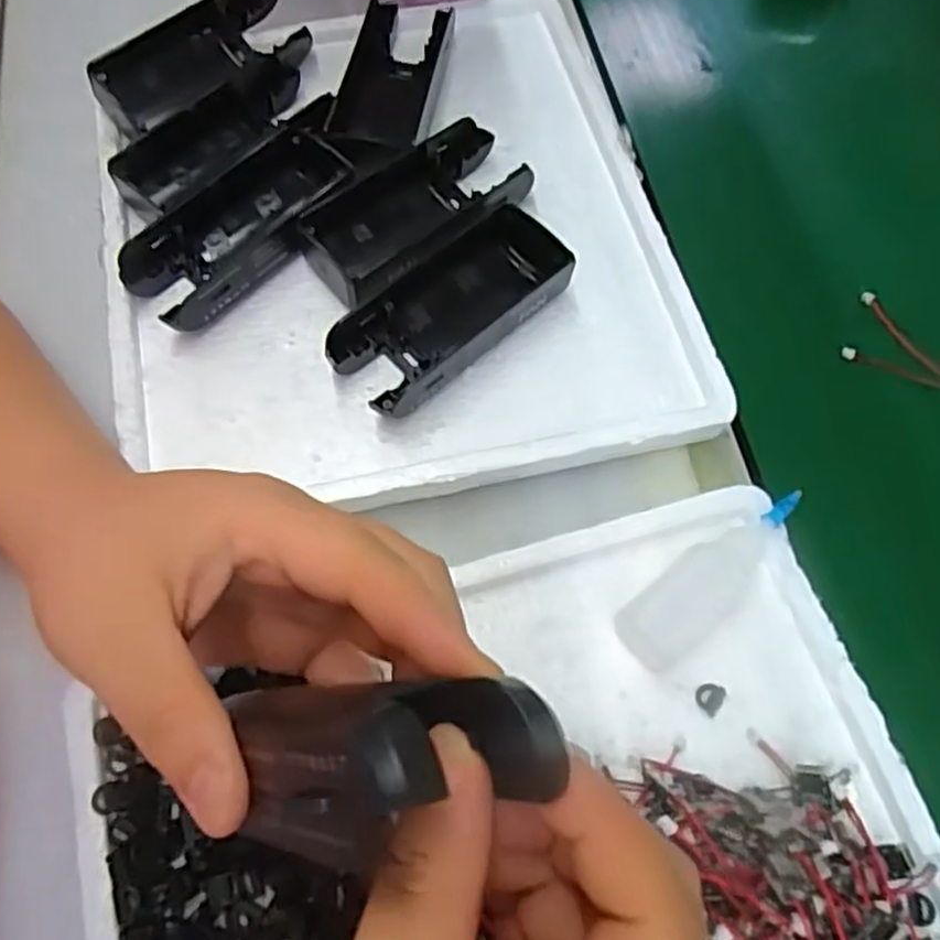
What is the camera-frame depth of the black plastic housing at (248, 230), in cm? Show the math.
Opposite edges: (137, 296), (339, 151)
Real span parallel to the image plane: about 11.3 cm
Apparent span = sqrt((339 - 137)^2 + (296 - 151)^2) = 249 px
Focal length: about 790 px
Depth = focal length * real span / apparent span = 790 * 11.3 / 249 = 35.9 cm
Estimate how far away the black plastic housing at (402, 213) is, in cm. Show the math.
Opposite edges: (332, 292), (525, 165)
Real span parallel to the image plane: about 10.6 cm
Apparent span = sqrt((525 - 332)^2 + (292 - 165)^2) = 231 px
Depth = focal length * real span / apparent span = 790 * 10.6 / 231 = 36.3 cm
